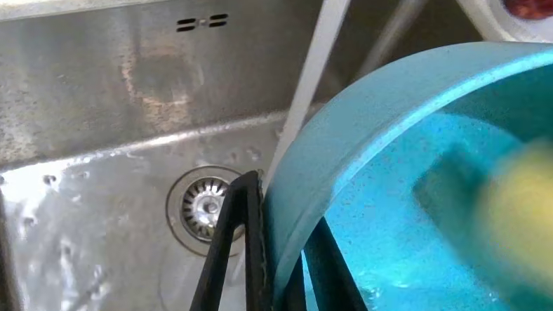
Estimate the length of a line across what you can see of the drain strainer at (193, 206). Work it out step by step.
Physical size ≈ 9.8 cm
Endpoints: (180, 242), (210, 166)
Size in pixels = √((210 - 180)² + (242 - 166)²) = 82 px
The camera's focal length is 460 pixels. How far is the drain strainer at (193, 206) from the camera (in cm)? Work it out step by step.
Distance from the camera = focal length × physical size / size in pixels = 460 × 9.8 / 82 = 55.0 cm
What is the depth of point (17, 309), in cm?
46.6
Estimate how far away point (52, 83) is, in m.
0.418
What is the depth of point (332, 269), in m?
0.103
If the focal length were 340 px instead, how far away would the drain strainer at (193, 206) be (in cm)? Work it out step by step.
Distance from the camera = focal length × physical size / size in pixels = 340 × 9.8 / 82 = 40.6 cm
